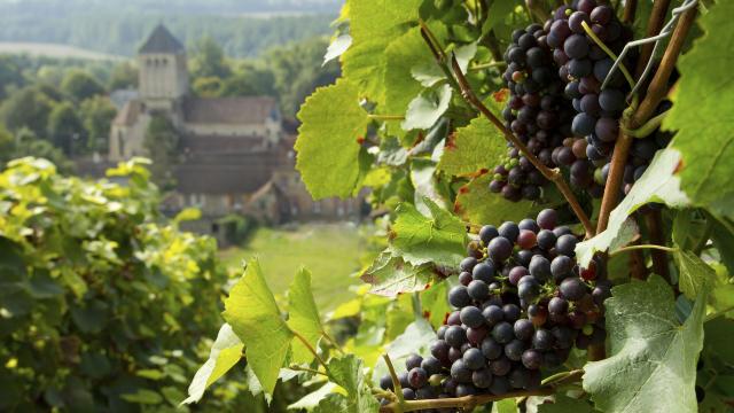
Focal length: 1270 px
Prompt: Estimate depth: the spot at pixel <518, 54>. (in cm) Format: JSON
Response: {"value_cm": 83.7}

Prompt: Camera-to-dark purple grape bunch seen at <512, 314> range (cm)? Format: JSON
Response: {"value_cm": 82.9}

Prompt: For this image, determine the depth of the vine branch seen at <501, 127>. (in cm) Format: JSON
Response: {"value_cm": 83.5}

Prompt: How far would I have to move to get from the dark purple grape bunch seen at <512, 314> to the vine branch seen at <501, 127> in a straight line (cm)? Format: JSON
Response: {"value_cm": 12.2}

